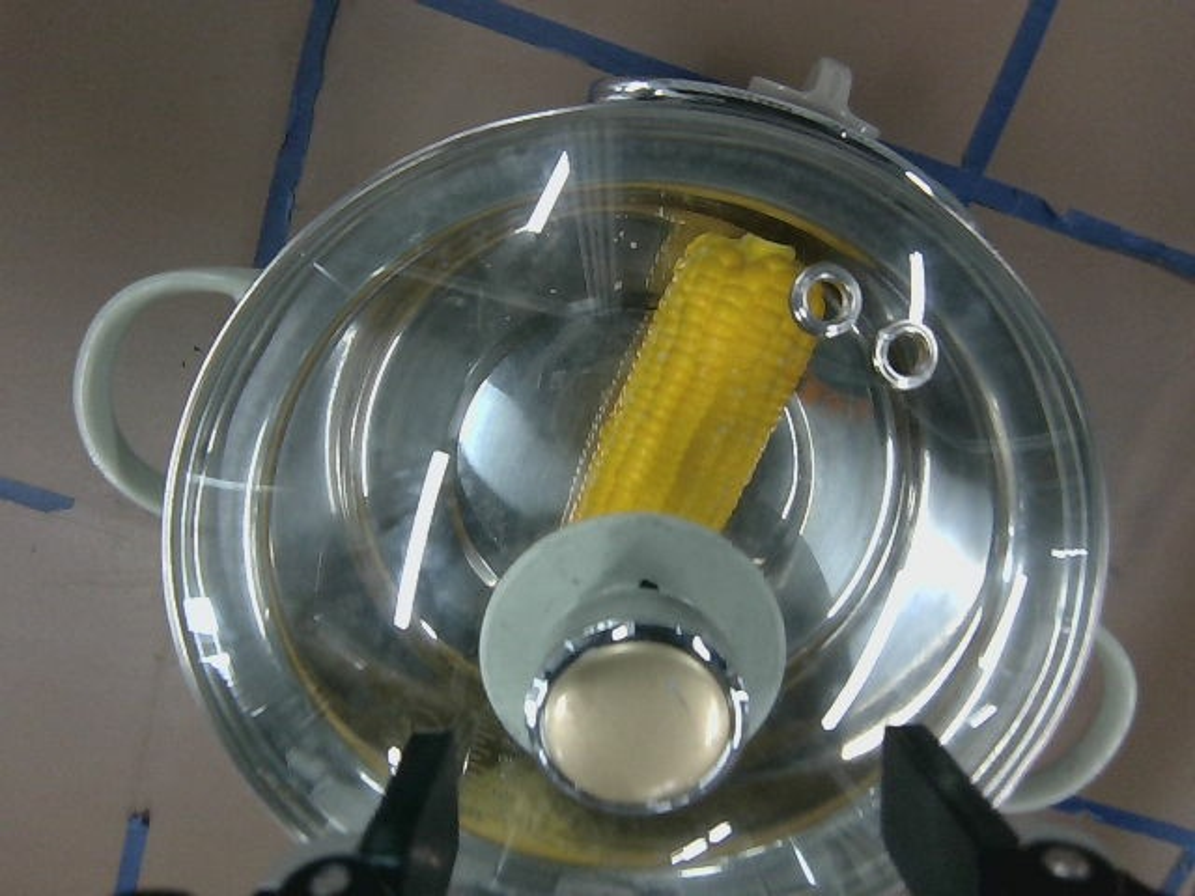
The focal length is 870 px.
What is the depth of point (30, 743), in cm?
40.0
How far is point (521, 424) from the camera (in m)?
0.319
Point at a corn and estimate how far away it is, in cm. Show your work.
Position in the image: (723, 355)
Endpoints: (634, 361), (772, 427)
Apparent size = √((772 − 634)² + (427 − 361)²) = 153 px
True size ≈ 4.6 cm
Distance = focal length × true size ÷ apparent size = 870 × 4.6 ÷ 153 = 26.2 cm
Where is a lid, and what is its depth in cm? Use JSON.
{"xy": [404, 391], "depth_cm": 29.3}
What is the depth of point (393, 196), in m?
0.199
